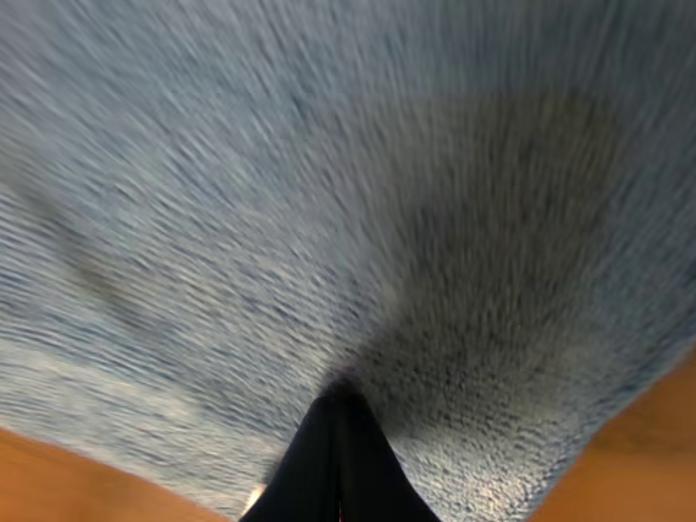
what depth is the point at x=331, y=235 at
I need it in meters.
0.073 m.
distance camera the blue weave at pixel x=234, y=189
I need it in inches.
2.8 in.
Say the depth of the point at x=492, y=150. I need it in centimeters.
6.2 cm.
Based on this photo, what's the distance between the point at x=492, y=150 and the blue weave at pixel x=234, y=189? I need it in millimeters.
38 mm.
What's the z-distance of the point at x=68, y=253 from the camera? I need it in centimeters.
8.5 cm.
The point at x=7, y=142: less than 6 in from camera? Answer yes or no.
Yes.
